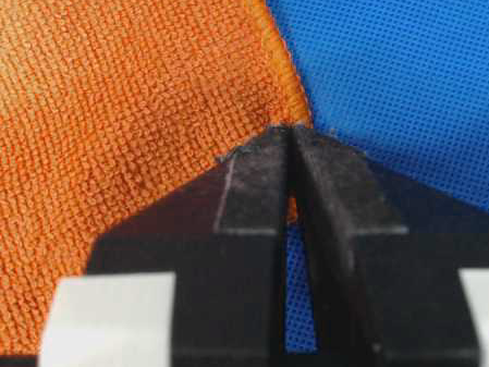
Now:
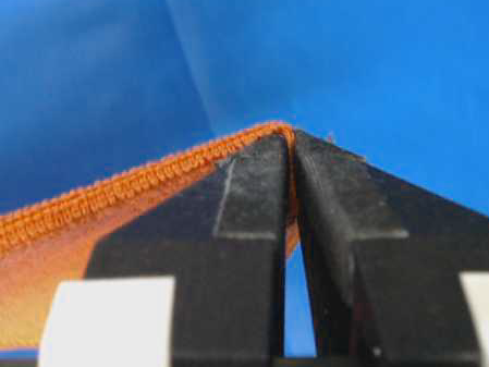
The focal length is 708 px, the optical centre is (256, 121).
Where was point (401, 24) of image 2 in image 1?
out of view
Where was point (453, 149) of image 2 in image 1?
out of view
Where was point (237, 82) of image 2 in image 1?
out of view
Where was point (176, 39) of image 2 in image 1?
out of view
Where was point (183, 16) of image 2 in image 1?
out of view
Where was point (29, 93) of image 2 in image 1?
out of view
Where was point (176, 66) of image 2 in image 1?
out of view
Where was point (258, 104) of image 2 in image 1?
out of view
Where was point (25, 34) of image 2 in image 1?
out of view
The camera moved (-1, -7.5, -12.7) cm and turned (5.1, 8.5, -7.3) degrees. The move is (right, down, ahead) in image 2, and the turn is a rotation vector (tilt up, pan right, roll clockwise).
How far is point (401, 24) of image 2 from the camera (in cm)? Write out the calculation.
In image 1: out of view, so can't triangulate
Depth by eye ~ 34.9 cm
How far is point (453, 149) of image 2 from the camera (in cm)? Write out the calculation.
In image 1: out of view, so can't triangulate
Depth by eye ~ 33.5 cm
